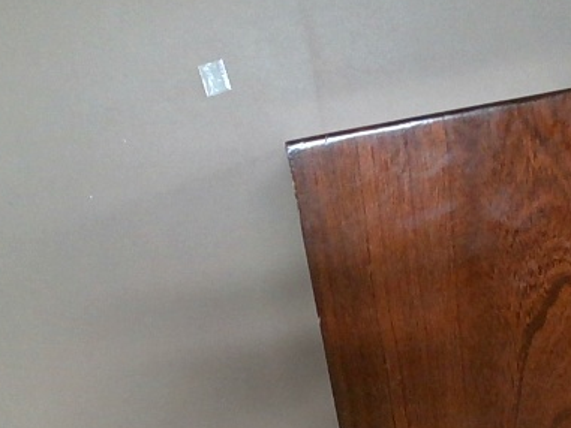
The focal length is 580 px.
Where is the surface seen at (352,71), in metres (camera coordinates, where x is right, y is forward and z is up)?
(0.063, 0.552, 0.133)

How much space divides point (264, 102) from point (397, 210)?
241 mm

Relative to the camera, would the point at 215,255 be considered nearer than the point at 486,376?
No

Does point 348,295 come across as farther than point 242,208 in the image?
No

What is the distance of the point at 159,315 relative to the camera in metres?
0.580

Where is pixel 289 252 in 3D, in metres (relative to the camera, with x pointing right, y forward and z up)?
(0.005, 0.571, -0.038)

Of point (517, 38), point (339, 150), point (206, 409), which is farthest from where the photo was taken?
point (206, 409)

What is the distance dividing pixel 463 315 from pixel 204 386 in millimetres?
319

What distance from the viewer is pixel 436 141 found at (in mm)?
352

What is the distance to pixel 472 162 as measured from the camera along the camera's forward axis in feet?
1.159

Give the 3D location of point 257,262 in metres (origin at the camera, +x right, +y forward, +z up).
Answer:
(-0.028, 0.573, -0.048)

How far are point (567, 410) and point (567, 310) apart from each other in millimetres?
68

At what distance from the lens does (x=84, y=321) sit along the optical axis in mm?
583

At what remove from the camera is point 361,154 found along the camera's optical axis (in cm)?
35.4

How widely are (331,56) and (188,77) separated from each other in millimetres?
136

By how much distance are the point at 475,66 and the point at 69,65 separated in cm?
38.1

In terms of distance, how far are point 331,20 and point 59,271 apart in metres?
0.359

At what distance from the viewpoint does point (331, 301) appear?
363mm

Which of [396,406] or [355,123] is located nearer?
[396,406]

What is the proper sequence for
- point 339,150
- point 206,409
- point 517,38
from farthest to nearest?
1. point 206,409
2. point 517,38
3. point 339,150

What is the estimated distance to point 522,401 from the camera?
1.208 feet

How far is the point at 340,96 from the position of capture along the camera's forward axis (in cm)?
55.4

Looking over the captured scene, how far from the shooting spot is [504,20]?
0.544 meters
